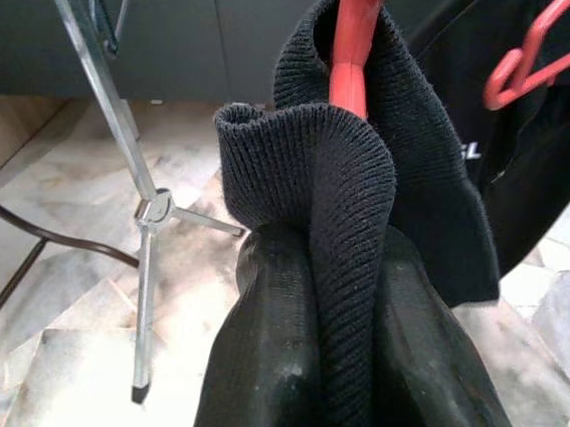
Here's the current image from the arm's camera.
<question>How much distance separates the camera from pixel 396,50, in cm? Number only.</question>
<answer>9.1</answer>
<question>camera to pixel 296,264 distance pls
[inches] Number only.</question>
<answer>2.7</answer>
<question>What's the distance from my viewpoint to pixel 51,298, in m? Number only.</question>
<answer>0.948</answer>
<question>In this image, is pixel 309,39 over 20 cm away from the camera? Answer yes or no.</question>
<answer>No.</answer>
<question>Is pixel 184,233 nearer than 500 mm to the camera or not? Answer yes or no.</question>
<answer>No.</answer>
